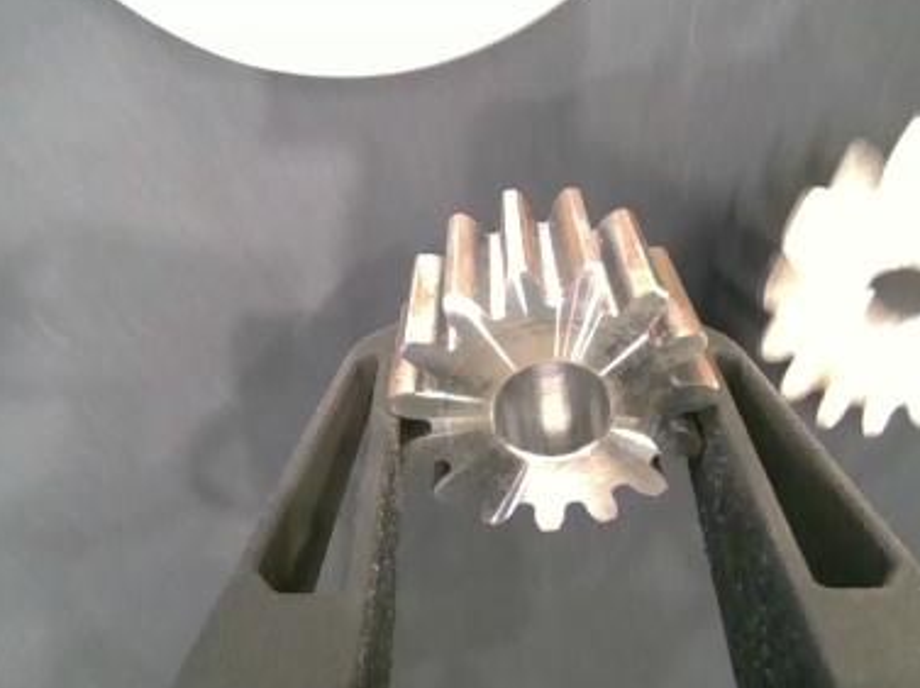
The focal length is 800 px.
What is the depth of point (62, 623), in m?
0.200
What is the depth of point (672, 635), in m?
0.199
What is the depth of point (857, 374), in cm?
13.7
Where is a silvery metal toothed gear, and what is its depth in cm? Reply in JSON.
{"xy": [547, 372], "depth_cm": 10.0}
